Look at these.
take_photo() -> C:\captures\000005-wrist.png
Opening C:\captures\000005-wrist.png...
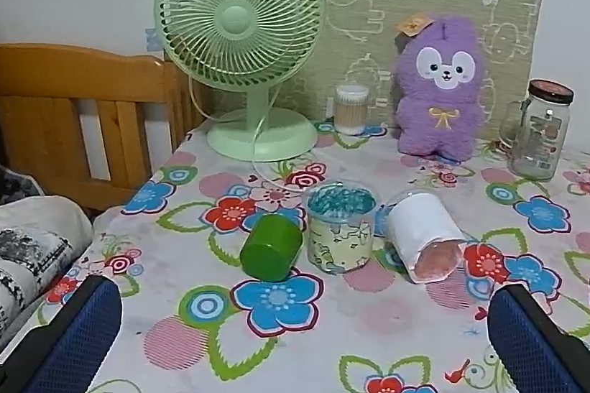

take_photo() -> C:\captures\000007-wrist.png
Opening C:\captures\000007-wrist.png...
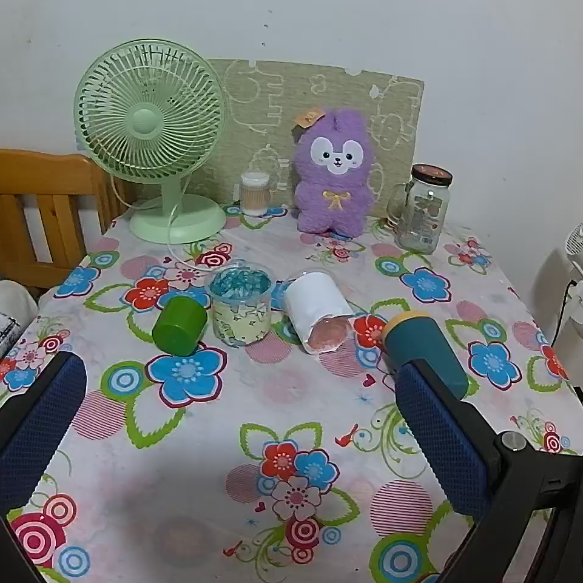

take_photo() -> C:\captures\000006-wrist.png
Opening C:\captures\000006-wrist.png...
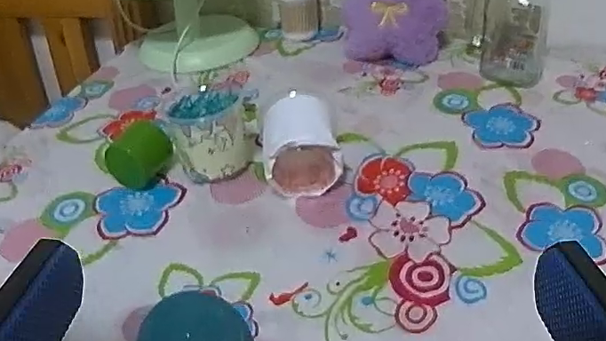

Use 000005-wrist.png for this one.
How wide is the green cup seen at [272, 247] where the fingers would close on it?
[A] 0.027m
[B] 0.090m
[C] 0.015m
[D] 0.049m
[D]
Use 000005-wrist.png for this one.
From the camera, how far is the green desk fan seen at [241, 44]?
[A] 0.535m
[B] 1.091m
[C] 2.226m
[A]
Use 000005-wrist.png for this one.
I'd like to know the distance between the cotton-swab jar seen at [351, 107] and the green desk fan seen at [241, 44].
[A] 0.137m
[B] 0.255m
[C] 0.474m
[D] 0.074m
[B]
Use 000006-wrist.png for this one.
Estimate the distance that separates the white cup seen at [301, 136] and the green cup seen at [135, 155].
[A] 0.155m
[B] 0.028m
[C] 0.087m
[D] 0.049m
[A]
